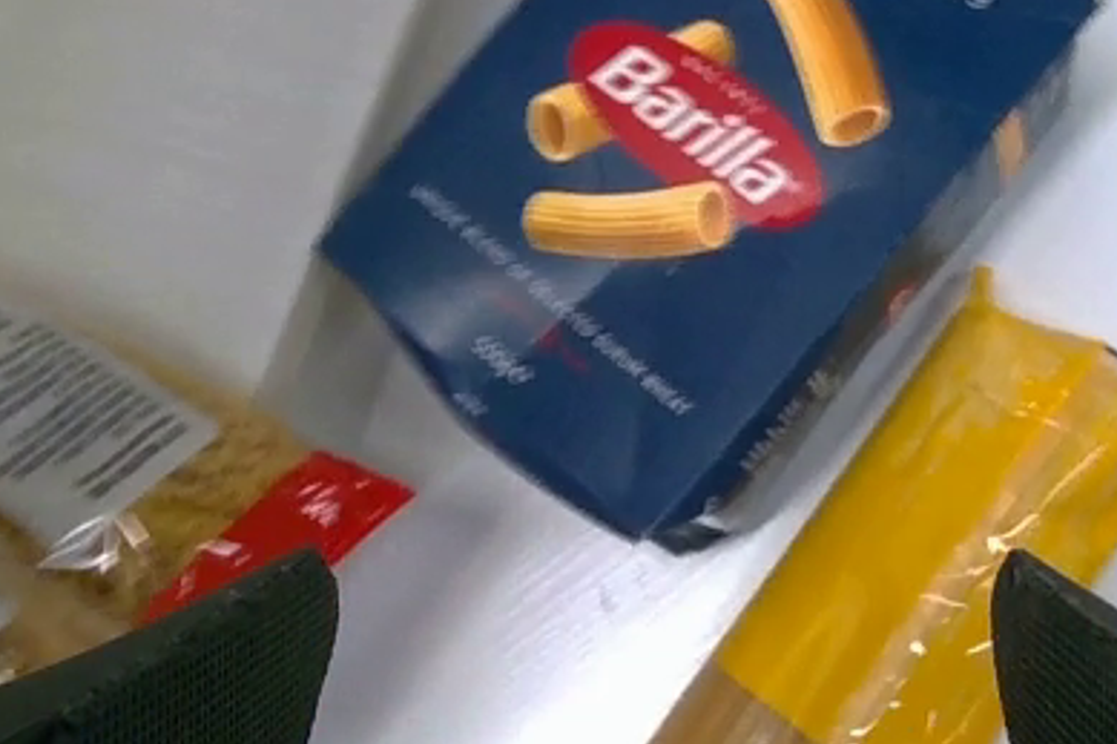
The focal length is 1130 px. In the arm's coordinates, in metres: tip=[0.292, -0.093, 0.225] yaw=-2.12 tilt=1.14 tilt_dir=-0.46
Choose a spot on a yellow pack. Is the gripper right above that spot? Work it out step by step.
Yellow pack: pixel (845, 716)
Spot straight below the gripper: (811, 653)
Error right in the picture ≈ 0.010 m
Error up in the picture ≈ -0.018 m
Picture right, in the arm's axes = (cos(yaw), sin(yaw)) = (cos(-2.12), sin(-2.12)) = (-0.522, -0.853)
Picture up, in the arm's axes = (-sin(yaw), cos(yaw)) = (0.853, -0.522)
Move = error right × picture right + error up × picture up = 0.010 × (-0.522, -0.853) + (-0.018) × (0.853, -0.522) = (-0.021, 0.001) m
Goal = tip + move = (0.292, -0.093) + (-0.021, 0.001) = (0.271, -0.092) m
Length of the move = √((-0.021)² + 0.001²) = 0.021 m
Lined up (within 0.02 m)? 0.021 ≥ 0.02, so no
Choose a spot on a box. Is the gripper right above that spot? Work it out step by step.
Box: pixel (702, 170)
Spot straight below the gripper: (811, 653)
Error right in the picture ≈ -0.023 m
Error up in the picture ≈ 0.131 m
Picture right, in the arm's axes = (cos(yaw), sin(yaw)) = (cos(-2.12), sin(-2.12)) = (-0.522, -0.853)
Picture up, in the arm's axes = (-sin(yaw), cos(yaw)) = (0.853, -0.522)
Move = error right × picture right + error up × picture up = -0.023 × (-0.522, -0.853) + 0.131 × (0.853, -0.522) = (0.124, -0.049) m
Goal = tip + move = (0.292, -0.093) + (0.124, -0.049) = (0.416, -0.142) m
Length of the move = √(0.124² + (-0.049)²) = 0.133 m
Lined up (within 0.02 m)? 0.133 ≥ 0.02, so no
